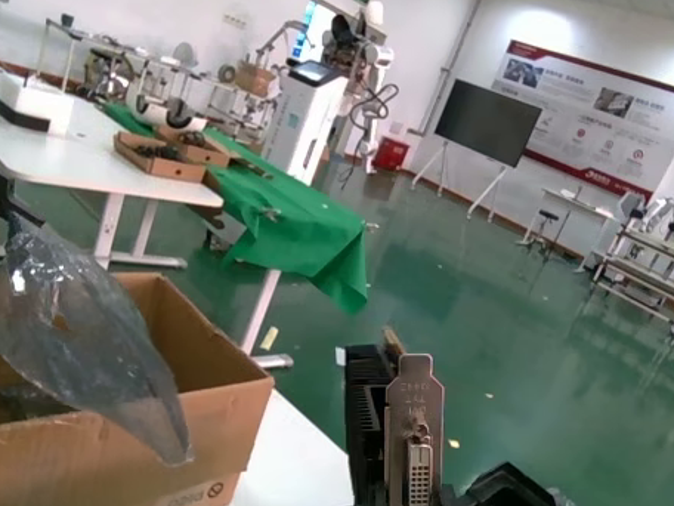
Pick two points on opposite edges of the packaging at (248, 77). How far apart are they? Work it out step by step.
Actual size ≈ 35.9 cm
Edges: (237, 73), (270, 86)
Size in the image = √((270 − 237)² + (86 − 73)²) = 35 px
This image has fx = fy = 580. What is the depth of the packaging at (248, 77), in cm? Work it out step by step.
Depth = focal length × actual size / size in the image = 580 × 35.9 / 35 = 594.9 cm
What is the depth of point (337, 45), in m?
3.387
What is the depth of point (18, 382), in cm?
63.7
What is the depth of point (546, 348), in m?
3.969
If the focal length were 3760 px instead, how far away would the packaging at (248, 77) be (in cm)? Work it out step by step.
Depth = focal length × actual size / size in the image = 3760 × 35.9 / 35 = 3856.7 cm
